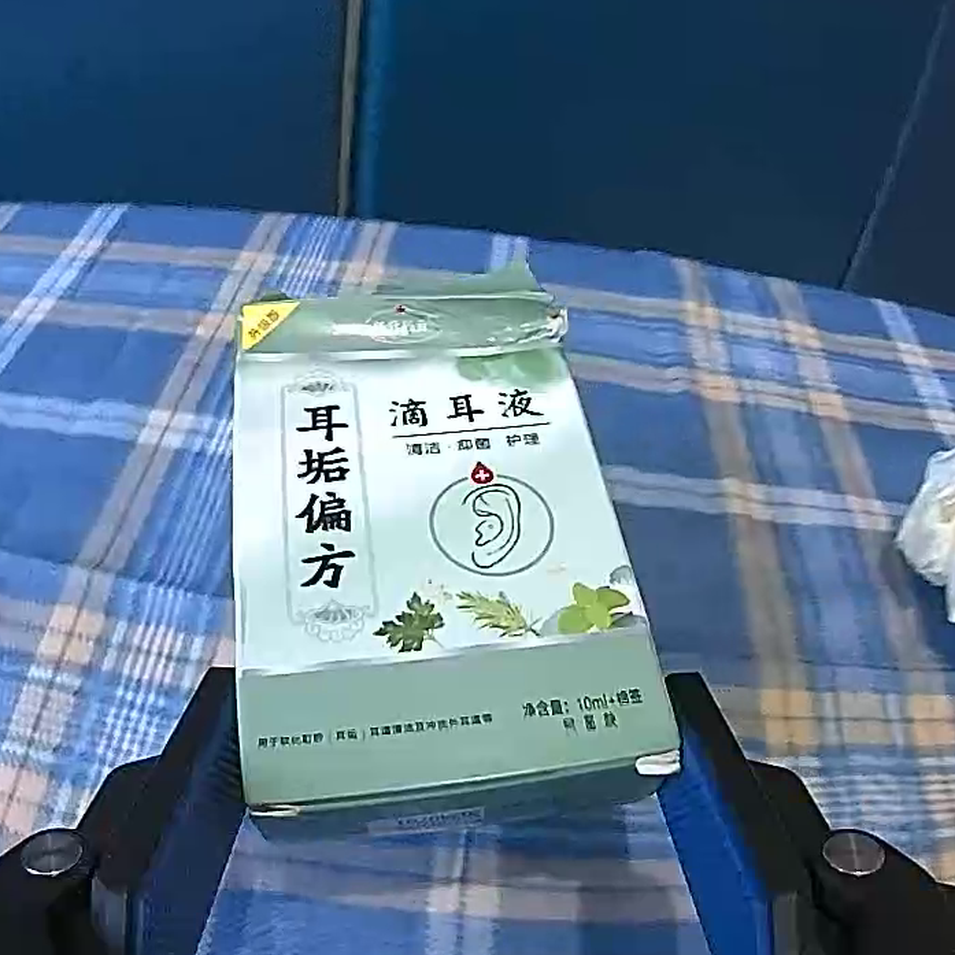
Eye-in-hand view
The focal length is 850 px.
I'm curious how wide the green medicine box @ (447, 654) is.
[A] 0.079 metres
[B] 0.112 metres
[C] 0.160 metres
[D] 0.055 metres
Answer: [D]
